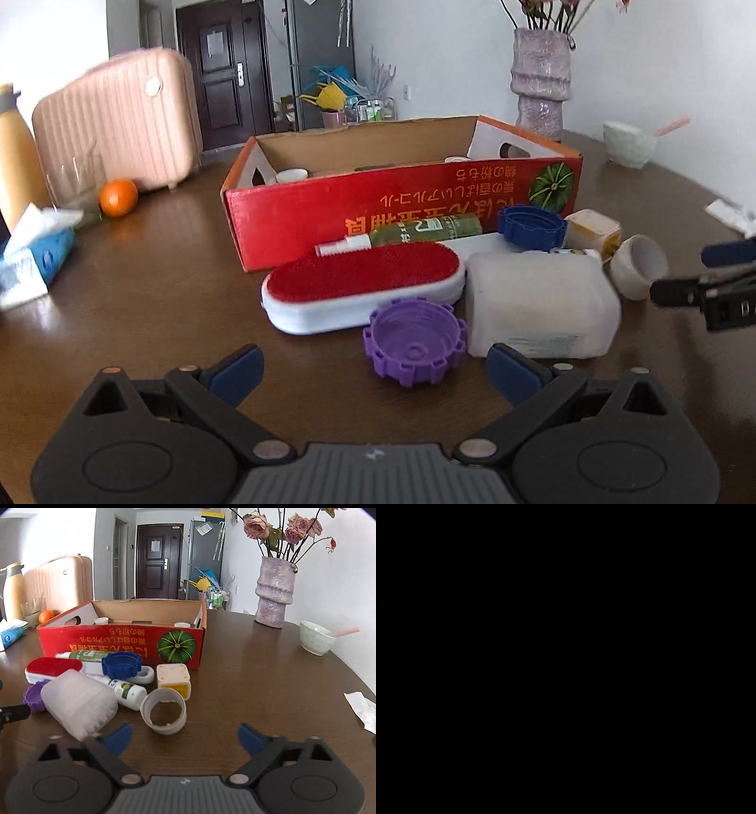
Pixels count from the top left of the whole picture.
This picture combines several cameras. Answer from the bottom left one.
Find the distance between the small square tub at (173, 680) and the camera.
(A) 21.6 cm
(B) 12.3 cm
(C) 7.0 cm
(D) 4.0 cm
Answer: (A) 21.6 cm
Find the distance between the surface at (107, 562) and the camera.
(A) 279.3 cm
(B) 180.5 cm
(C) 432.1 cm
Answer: (A) 279.3 cm
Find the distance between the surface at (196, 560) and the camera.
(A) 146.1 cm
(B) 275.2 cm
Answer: (B) 275.2 cm
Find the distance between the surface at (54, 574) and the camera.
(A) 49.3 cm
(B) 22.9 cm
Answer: (A) 49.3 cm
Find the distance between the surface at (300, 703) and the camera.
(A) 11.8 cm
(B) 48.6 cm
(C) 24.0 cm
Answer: (C) 24.0 cm
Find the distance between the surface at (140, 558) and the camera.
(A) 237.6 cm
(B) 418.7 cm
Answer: (B) 418.7 cm
